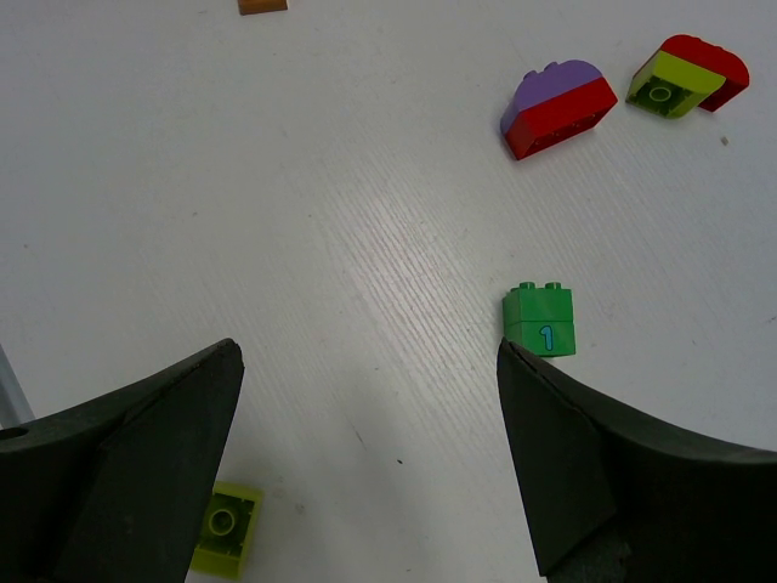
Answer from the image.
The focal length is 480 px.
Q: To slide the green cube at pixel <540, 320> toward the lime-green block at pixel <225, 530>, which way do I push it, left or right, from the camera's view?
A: left
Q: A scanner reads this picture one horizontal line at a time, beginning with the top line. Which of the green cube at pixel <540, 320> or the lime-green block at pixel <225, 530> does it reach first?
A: the green cube
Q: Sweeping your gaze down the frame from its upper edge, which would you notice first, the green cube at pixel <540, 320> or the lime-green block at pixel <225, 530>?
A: the green cube
